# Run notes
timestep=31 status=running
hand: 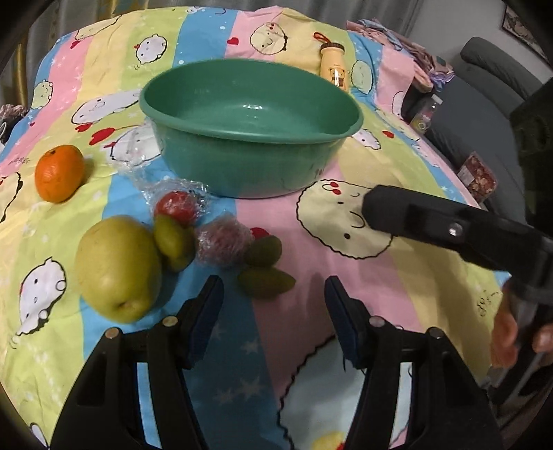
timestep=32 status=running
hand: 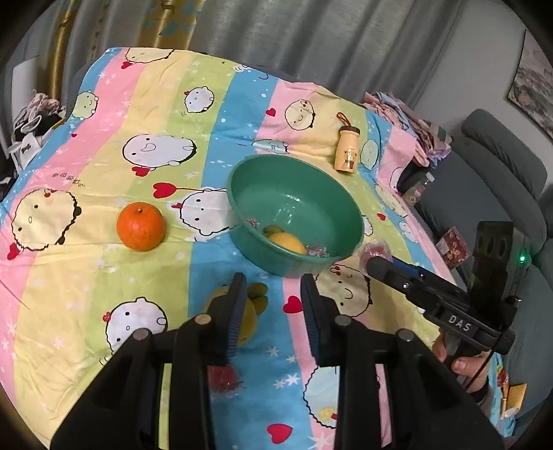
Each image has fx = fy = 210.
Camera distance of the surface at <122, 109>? I'd estimate 37.0 cm.
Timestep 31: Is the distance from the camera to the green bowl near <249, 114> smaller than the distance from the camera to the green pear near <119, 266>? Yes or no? No.
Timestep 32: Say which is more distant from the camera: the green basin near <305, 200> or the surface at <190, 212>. The green basin near <305, 200> is further away.
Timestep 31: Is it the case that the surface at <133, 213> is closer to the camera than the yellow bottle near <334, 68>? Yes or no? Yes.
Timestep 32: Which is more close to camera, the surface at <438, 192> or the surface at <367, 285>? Looks like the surface at <367, 285>.
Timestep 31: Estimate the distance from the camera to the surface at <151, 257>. 9.4 cm, roughly.
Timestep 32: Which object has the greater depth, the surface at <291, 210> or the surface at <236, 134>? That would be the surface at <236, 134>.
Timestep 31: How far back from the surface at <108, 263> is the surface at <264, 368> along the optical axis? Just about 2.4 cm.
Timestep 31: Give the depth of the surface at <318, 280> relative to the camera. Close to 13.9 cm.
